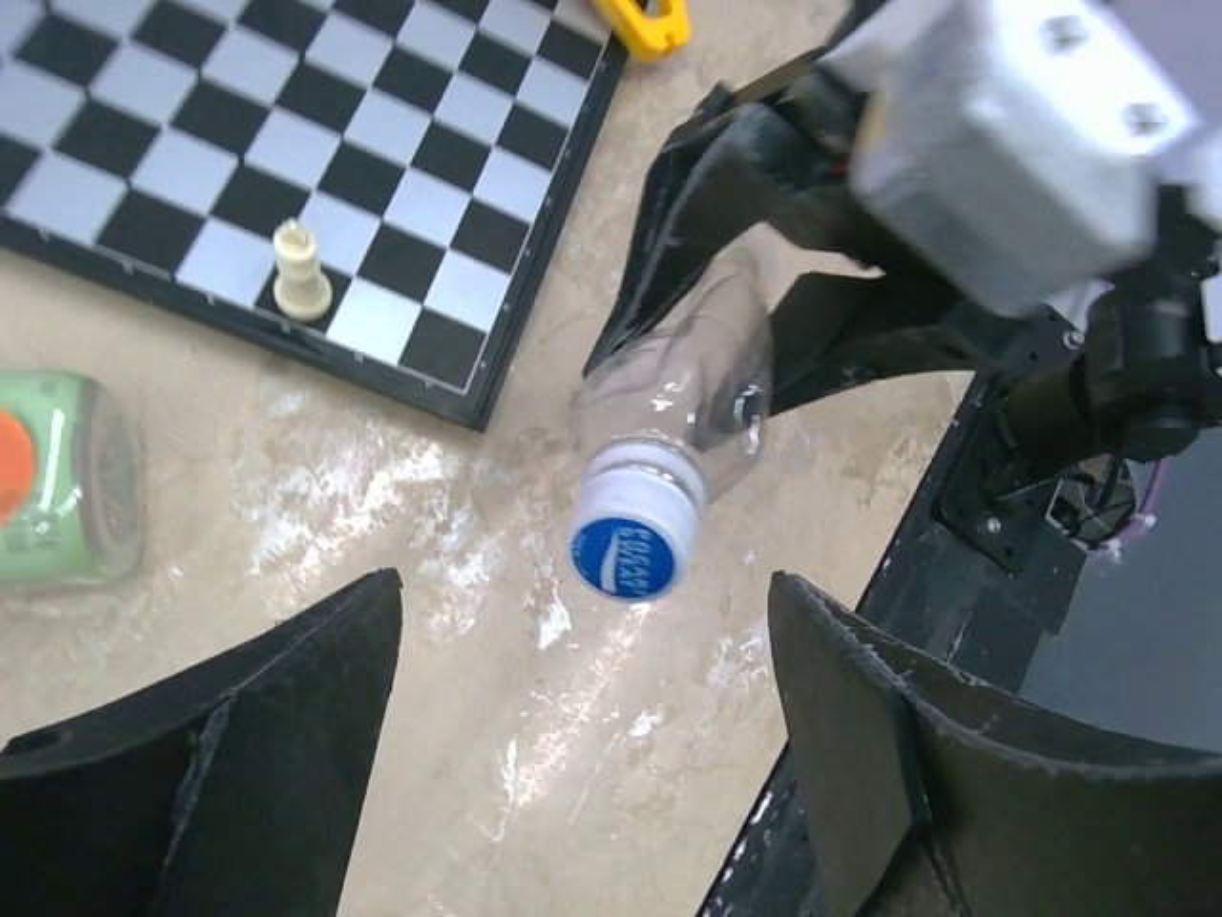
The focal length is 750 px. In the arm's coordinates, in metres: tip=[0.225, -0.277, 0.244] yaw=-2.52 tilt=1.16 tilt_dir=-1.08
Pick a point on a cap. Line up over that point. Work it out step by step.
Cap: pixel (642, 501)
Going straight down, the gripper lands at: (465, 651)
Gap right in the picture ~ 0.017 m
Gap up in the picture ~ 0.021 m
Picture right, in the arm's axes = (cos(yaw), sin(yaw)) = (cos(-2.52), sin(-2.52)) = (-0.813, -0.582)
Picture up, in the arm's axes = (-sin(yaw), cos(yaw)) = (0.582, -0.813)
Move = gap right * picture right + gap up * picture up = 0.017 * (-0.813, -0.582) + 0.021 * (0.582, -0.813) = (-0.002, -0.027) m
Target = tip + move = (0.225, -0.277) + (-0.002, -0.027) = (0.223, -0.304) m
Length of the move = sqrt((-0.002)**2 + (-0.027)**2) = 0.027 m
Already lined up (within 0.02 m)? 0.027 >= 0.02, so no
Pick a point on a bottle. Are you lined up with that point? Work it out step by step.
Bottle: pixel (669, 419)
Going straight down, the gripper lands at: (465, 651)
Gap right in the picture ~ 0.029 m
Gap up in the picture ~ 0.047 m
Picture right, in the arm's axes = (cos(yaw), sin(yaw)) = (cos(-2.52), sin(-2.52)) = (-0.813, -0.582)
Picture up, in the arm's axes = (-sin(yaw), cos(yaw)) = (0.582, -0.813)
Move = gap right * picture right + gap up * picture up = 0.029 * (-0.813, -0.582) + 0.047 * (0.582, -0.813) = (0.004, -0.055) m
Target = tip + move = (0.225, -0.277) + (0.004, -0.055) = (0.229, -0.332) m
Length of the move = sqrt(0.004**2 + (-0.055)**2) = 0.055 m
Lined up (within 0.02 m)? 0.055 >= 0.02, so no
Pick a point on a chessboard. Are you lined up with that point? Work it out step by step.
Chessboard: pixel (422, 132)
Going straight down, the gripper lands at: (465, 651)
Gap right in the picture ~ -0.041 m
Gap up in the picture ~ 0.269 m
Picture right, in the arm's axes = (cos(yaw), sin(yaw)) = (cos(-2.52), sin(-2.52)) = (-0.813, -0.582)
Picture up, in the arm's axes = (-sin(yaw), cos(yaw)) = (0.582, -0.813)
Move = gap right * picture right + gap up * picture up = -0.041 * (-0.813, -0.582) + 0.269 * (0.582, -0.813) = (0.190, -0.195) m
Target = tip + move = (0.225, -0.277) + (0.190, -0.195) = (0.415, -0.472) m
Length of the move = sqrt(0.190**2 + (-0.195)**2) = 0.272 m
Lined up (within 0.02 m)? 0.272 >= 0.02, so no
